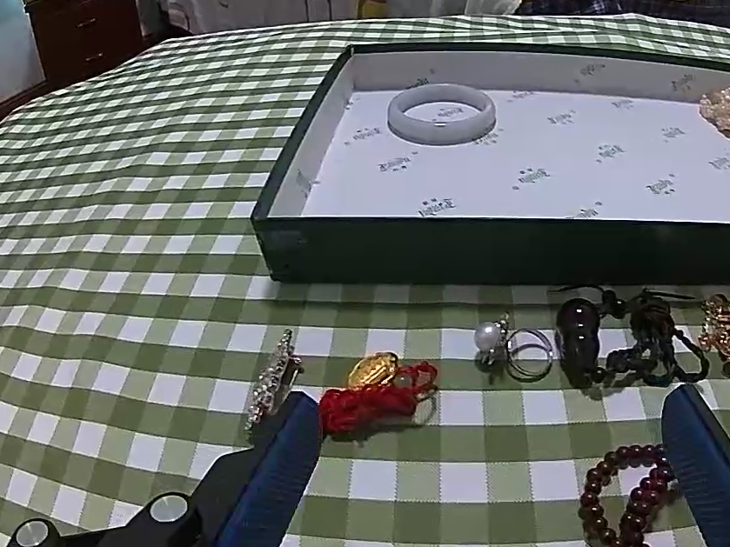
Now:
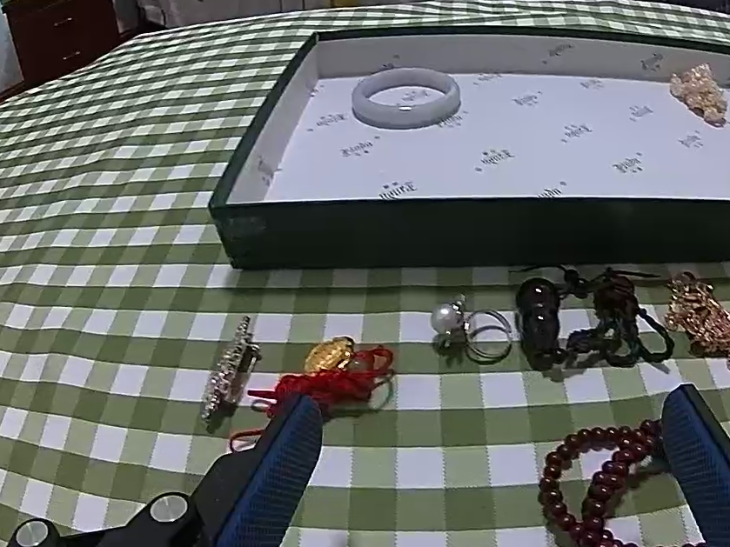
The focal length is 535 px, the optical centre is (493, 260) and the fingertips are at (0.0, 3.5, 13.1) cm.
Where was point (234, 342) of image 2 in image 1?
[276, 354]
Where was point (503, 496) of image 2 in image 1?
[544, 511]
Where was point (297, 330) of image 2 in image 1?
[338, 344]
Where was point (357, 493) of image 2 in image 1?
[400, 506]
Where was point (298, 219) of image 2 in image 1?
[339, 234]
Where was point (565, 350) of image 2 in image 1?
[604, 369]
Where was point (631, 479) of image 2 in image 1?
[667, 495]
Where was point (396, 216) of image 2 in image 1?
[436, 233]
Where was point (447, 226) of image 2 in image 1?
[490, 245]
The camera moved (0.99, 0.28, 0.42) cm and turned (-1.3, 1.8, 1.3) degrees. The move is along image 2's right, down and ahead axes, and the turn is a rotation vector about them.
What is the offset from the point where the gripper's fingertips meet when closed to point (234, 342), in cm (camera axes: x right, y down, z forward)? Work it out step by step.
Match in image 1: (276, 354)
Lens distortion: too large to triangulate
Depth ≈ 17.5 cm
Right of the camera ≈ -9.3 cm
Down from the camera ≈ 3.0 cm
From the fingertips = (right, down, depth) - fingertips = (-9.3, 3.0, 17.5) - (0.0, 3.5, 13.1) = (-9.3, -0.5, 4.4) cm
If I closed now, would that point be between the fingertips? no
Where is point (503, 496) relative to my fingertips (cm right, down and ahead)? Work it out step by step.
Match in image 1: (544, 511)
Lens distortion: too large to triangulate
Depth ≈ 15.0 cm
Right of the camera ≈ 0.3 cm
Down from the camera ≈ 7.1 cm
From the fingertips = (right, down, depth) - fingertips = (0.3, 7.1, 15.0) - (0.0, 3.5, 13.1) = (0.3, 3.6, 1.9) cm
If I closed now, would that point be between the fingertips? no
